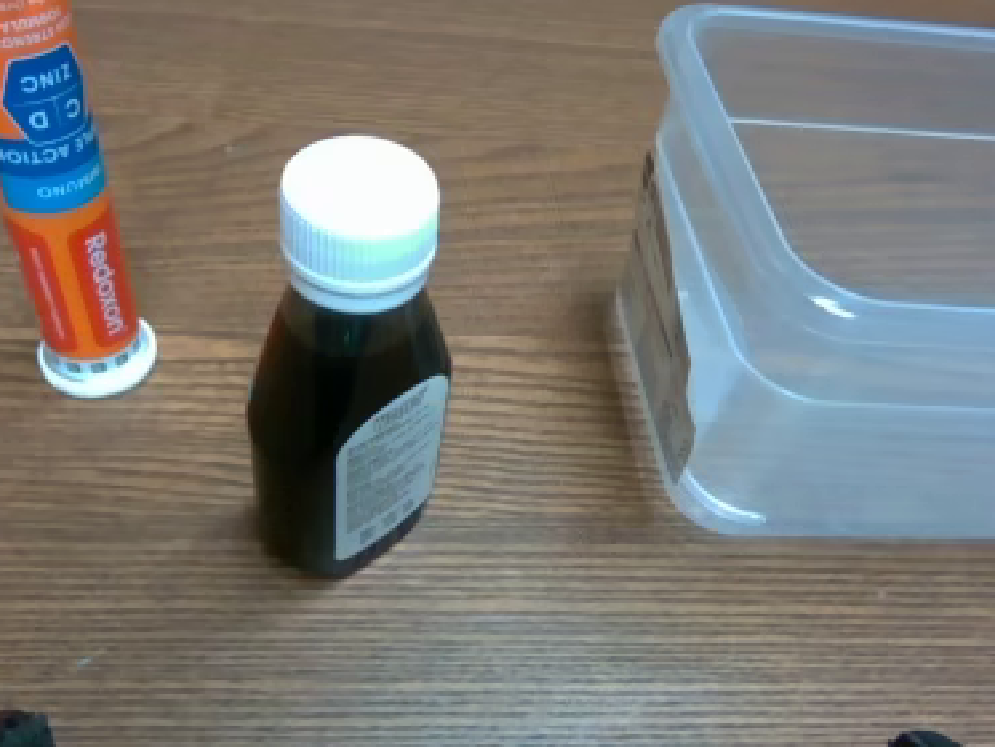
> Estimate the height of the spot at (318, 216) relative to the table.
0.109 m
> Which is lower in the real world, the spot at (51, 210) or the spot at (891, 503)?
the spot at (891, 503)
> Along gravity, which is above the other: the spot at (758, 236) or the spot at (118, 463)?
the spot at (758, 236)
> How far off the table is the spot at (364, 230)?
0.109 m
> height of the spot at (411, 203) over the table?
0.110 m
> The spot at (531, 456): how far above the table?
0.000 m
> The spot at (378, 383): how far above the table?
0.072 m
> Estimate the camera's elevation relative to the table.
0.206 m
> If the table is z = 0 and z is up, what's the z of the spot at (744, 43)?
0.093 m
